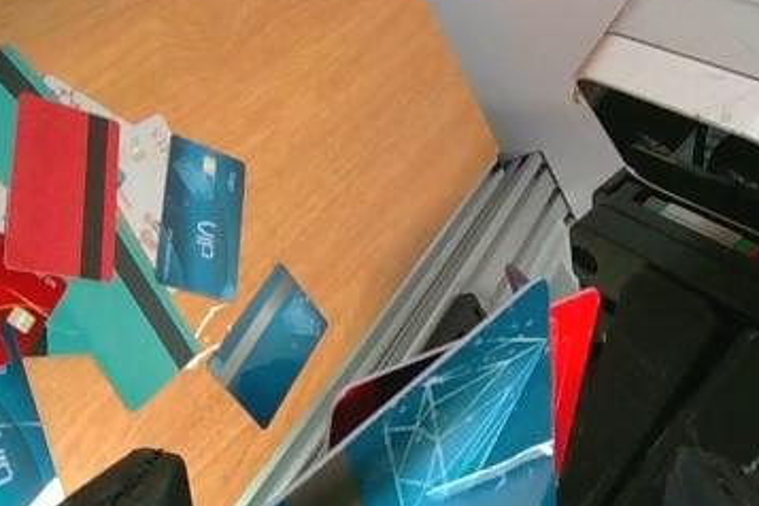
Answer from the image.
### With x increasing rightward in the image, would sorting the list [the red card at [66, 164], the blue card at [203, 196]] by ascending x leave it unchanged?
yes

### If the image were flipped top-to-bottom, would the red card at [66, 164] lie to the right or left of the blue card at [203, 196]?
left

